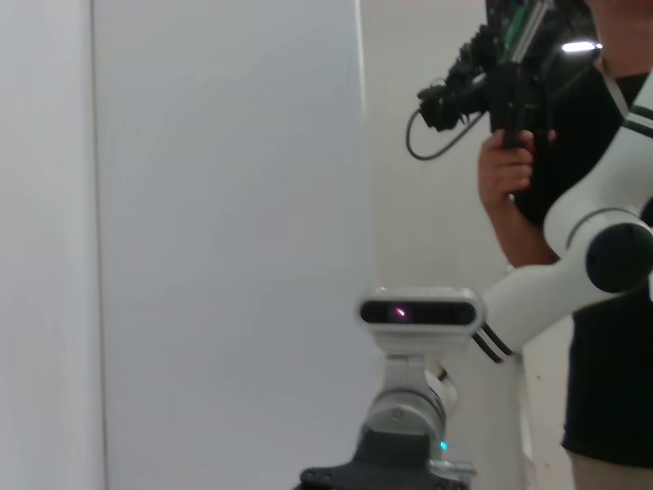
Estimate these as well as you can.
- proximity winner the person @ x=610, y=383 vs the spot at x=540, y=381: The person @ x=610, y=383.
